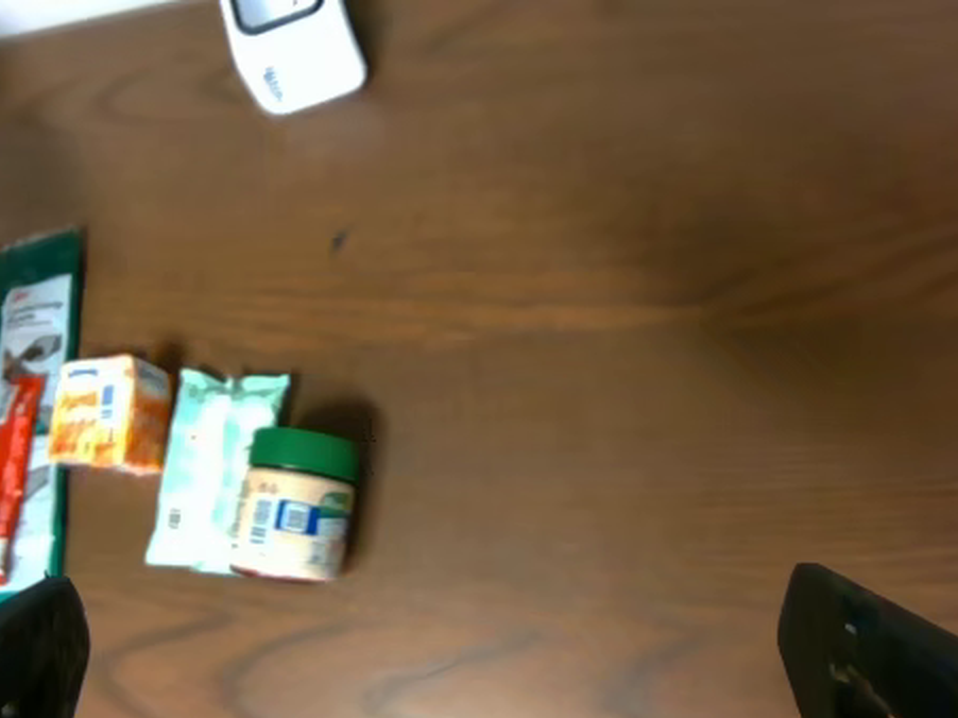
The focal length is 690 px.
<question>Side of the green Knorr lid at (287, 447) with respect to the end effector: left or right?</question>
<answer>left</answer>
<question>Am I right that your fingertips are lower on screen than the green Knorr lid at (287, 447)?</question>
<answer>yes</answer>
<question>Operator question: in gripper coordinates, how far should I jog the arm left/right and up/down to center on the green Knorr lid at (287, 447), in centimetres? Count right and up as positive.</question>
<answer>(-7.8, -12.8)</answer>
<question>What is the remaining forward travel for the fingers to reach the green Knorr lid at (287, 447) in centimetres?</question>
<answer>27.0</answer>
